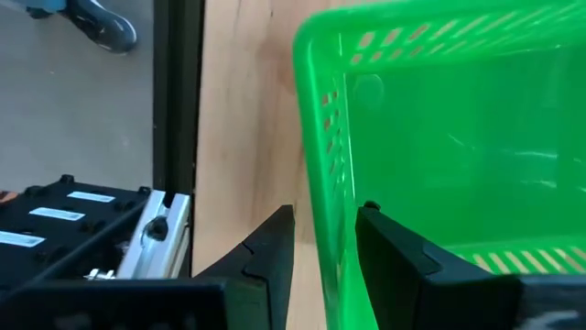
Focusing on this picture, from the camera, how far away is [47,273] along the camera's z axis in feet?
0.657

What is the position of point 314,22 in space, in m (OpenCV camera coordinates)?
(0.004, -0.036, 0.074)

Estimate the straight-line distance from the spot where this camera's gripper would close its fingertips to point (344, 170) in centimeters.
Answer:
2.8

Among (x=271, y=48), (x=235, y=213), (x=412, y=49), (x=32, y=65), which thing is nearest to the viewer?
(x=412, y=49)

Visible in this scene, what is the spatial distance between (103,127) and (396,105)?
1.089 meters

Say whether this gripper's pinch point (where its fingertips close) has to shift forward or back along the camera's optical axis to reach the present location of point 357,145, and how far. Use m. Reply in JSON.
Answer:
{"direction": "forward", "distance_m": 0.026}

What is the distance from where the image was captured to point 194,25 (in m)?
0.127

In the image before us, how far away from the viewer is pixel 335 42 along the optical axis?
0.287 feet

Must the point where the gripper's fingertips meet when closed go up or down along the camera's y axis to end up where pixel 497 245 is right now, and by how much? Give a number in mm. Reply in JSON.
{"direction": "down", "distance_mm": 20}

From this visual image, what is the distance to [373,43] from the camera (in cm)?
9.6

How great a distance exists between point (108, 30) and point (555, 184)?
109.2 cm

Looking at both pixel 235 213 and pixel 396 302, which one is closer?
pixel 396 302

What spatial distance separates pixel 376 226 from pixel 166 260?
4.04 inches

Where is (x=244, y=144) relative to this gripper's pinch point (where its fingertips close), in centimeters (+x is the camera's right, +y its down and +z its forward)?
(-3.5, -2.9, 3.1)

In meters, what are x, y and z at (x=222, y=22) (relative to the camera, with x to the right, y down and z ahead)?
(-0.032, -0.062, 0.126)

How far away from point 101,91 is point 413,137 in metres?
1.078

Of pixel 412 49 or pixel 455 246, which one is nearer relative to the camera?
pixel 412 49

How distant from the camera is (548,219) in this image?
0.456 feet

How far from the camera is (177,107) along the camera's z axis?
13.8 centimetres

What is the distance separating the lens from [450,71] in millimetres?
125

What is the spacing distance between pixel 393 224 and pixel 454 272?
28 mm

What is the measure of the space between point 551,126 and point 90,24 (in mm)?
1117

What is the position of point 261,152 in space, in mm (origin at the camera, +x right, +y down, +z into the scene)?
(-17, -7, 141)

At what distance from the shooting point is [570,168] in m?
0.132

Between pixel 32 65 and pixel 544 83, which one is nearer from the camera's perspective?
pixel 544 83

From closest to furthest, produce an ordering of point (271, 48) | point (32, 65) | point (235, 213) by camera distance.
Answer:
point (271, 48), point (235, 213), point (32, 65)

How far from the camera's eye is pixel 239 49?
129 mm
